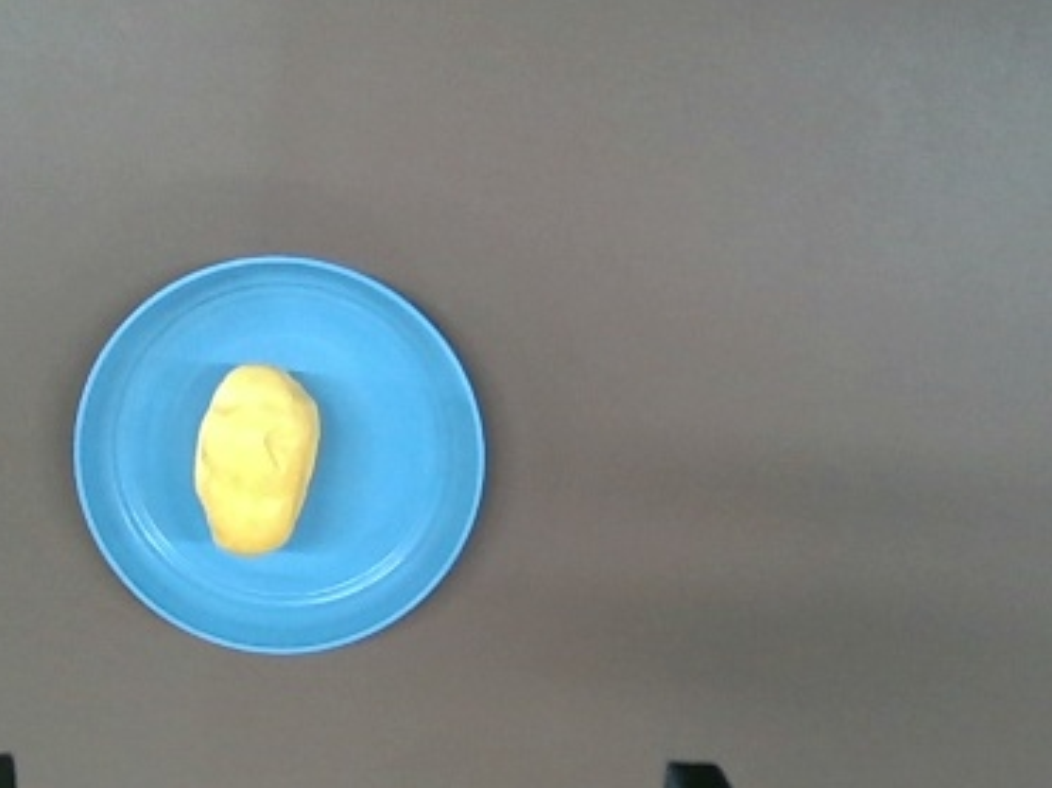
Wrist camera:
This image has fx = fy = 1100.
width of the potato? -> 5.4cm
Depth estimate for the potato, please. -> 49.4cm
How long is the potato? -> 8.7cm
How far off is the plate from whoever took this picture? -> 54.7cm
